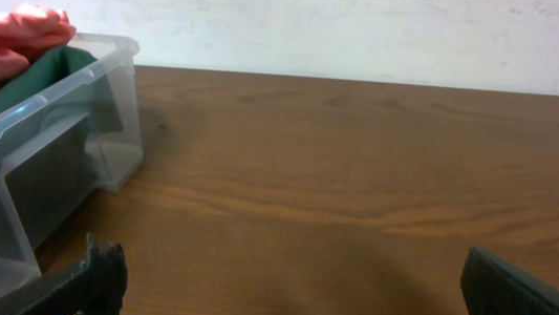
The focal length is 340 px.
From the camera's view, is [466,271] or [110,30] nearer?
[466,271]

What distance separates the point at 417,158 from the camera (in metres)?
0.414

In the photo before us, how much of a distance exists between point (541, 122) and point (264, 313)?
0.489 metres

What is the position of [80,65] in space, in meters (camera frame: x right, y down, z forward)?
(-0.184, -0.085, 0.318)

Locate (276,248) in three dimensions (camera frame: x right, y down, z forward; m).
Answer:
(-0.002, 0.081, 0.307)

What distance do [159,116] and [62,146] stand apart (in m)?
0.209

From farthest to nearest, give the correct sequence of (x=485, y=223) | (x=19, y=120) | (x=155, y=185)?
(x=155, y=185) → (x=485, y=223) → (x=19, y=120)

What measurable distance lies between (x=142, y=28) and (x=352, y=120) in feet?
1.368

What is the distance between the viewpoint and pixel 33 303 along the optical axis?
66 mm

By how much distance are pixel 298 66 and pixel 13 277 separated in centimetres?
48.8

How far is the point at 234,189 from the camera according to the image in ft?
1.212

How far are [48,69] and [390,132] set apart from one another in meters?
0.391

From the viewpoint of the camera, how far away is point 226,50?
0.616m

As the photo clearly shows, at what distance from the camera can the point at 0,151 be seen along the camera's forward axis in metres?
0.231

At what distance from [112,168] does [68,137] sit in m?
0.078

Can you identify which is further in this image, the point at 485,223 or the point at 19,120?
the point at 485,223

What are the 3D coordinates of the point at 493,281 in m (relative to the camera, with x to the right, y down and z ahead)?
(0.051, 0.030, 0.079)

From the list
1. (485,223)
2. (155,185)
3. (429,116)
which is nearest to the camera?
(485,223)

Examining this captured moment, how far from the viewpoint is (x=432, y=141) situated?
0.445 m

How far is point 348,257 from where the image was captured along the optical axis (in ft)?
0.977

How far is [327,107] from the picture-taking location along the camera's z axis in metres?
0.517

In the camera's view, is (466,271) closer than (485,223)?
Yes

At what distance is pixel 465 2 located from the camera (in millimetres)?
512
